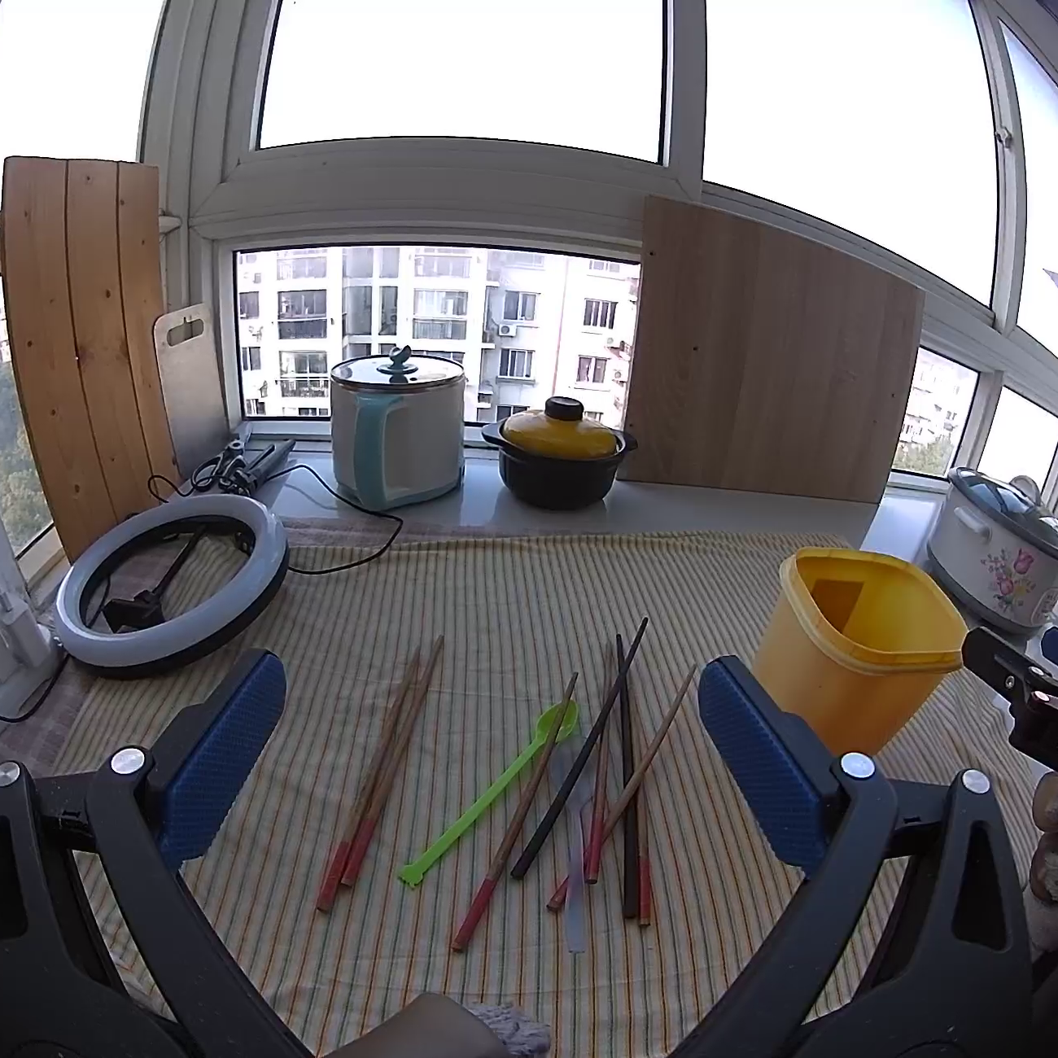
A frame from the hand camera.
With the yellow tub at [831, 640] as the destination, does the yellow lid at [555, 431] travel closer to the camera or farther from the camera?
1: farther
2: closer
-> 2
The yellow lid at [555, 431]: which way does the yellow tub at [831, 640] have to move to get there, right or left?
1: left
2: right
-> 1
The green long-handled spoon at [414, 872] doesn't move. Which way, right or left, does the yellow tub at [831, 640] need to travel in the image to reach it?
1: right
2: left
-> 2
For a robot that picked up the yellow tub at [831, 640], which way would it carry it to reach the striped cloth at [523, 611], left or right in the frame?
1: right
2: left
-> 2
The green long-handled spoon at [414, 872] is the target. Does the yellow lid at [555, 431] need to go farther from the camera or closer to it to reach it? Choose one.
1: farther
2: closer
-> 2
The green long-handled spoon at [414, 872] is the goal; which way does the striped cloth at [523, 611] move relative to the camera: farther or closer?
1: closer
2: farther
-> 1
